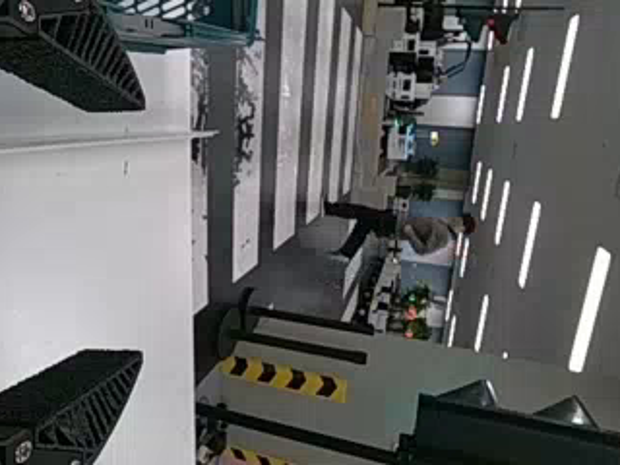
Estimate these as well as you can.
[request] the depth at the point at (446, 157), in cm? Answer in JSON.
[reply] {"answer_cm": 1400.3}
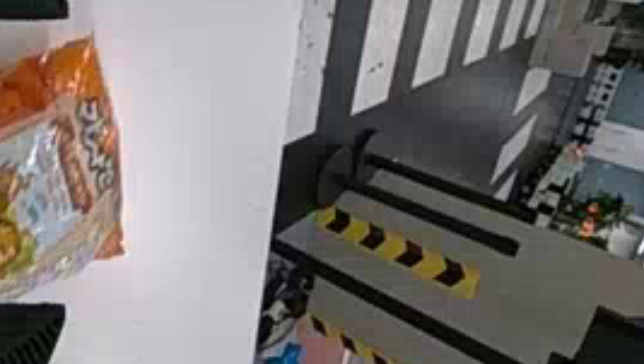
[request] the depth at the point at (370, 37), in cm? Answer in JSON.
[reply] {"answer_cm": 242.8}
